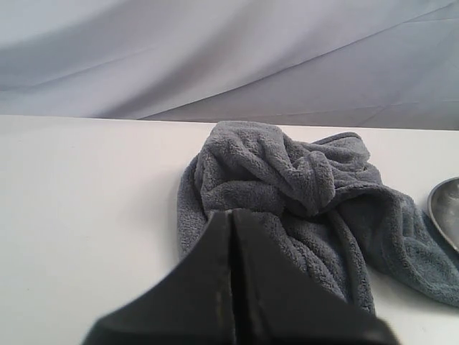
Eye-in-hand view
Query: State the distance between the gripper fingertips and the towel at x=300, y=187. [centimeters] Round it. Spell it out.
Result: twenty-four centimetres
